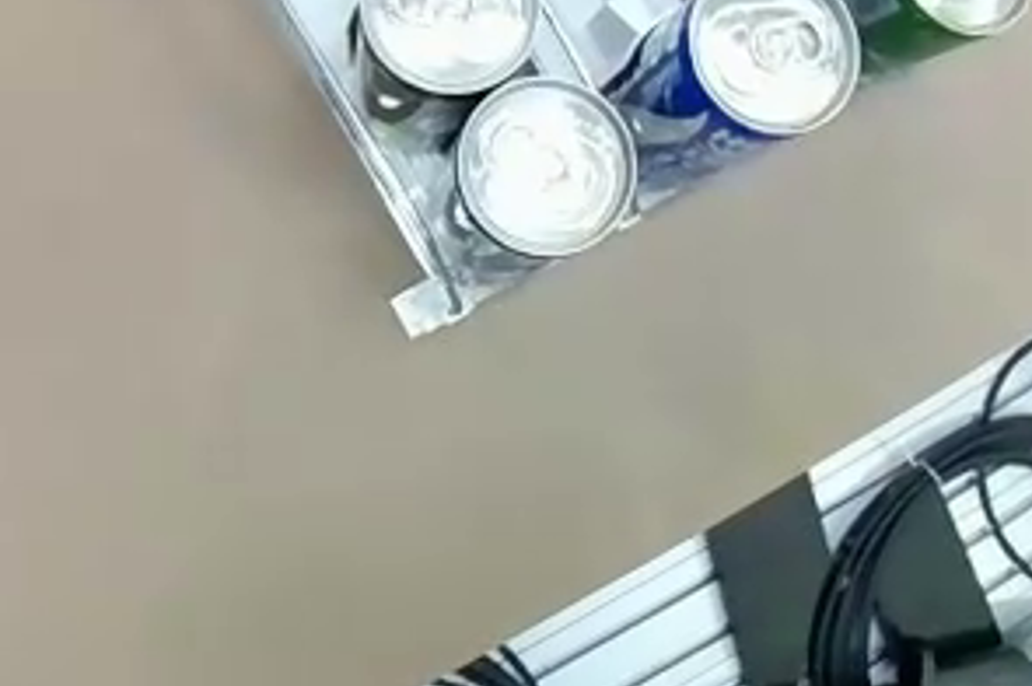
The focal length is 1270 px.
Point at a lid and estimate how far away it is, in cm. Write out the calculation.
Location: (547, 152)
Edges: (482, 104), (606, 228)
Apparent span = √((606 − 482)² + (228 − 104)²) = 175 px
Actual span ≈ 5.0 cm
Distance from the camera = focal length × actual span ÷ apparent span = 1270 × 5.0 ÷ 175 = 36.3 cm
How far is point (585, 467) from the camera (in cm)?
48.8
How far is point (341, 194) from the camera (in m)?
0.47
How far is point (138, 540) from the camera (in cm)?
48.7
